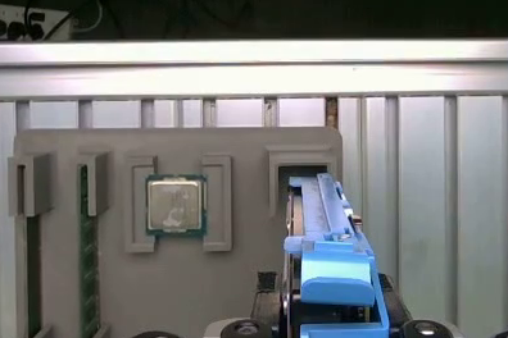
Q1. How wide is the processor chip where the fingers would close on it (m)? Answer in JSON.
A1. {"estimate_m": 0.033}

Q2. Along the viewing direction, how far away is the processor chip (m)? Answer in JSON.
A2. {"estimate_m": 0.307}

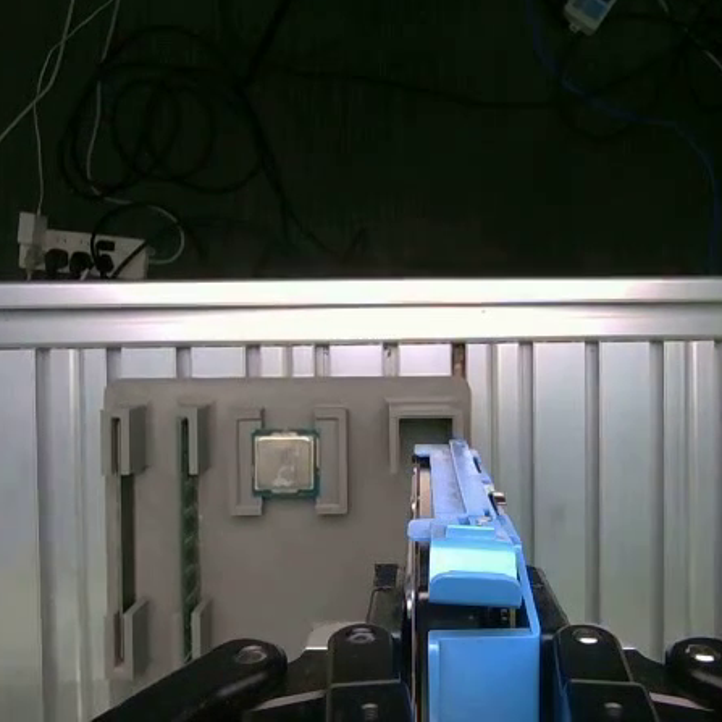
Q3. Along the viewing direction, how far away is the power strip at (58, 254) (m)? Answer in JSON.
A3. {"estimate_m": 1.165}

